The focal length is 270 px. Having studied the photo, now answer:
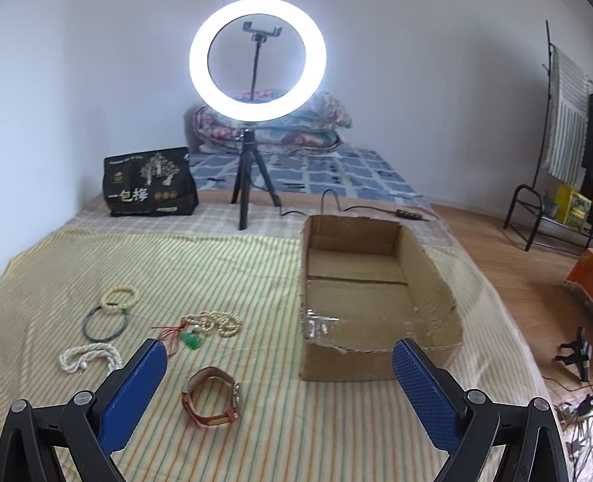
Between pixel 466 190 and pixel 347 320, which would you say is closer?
pixel 347 320

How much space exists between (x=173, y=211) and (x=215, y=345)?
384mm

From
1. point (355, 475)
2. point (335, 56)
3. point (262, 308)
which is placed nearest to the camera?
point (355, 475)

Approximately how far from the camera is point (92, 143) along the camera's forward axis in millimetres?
571

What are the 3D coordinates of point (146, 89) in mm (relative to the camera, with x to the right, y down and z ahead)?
(-541, -580, 774)

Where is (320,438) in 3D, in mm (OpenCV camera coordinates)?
(23, 168, 185)

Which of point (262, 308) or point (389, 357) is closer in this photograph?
point (389, 357)

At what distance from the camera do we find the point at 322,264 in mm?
408

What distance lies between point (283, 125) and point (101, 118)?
0.796 metres

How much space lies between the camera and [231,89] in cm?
148.6

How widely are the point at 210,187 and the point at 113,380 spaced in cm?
73.6

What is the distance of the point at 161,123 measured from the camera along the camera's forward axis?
3.054ft

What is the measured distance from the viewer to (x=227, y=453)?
0.547 feet

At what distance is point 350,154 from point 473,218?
1.029 meters

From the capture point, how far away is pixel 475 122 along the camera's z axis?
56.64 inches

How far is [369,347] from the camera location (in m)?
0.269

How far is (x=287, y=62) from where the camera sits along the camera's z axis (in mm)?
1396

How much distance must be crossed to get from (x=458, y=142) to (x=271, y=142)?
1308 millimetres

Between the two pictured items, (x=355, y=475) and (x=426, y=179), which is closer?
(x=355, y=475)

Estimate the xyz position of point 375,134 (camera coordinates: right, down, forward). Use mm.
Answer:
(521, -696, 1607)

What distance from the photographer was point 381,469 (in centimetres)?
15.6

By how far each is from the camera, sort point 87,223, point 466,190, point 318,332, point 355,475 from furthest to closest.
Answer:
1. point 466,190
2. point 87,223
3. point 318,332
4. point 355,475

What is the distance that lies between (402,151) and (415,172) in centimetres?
17.5
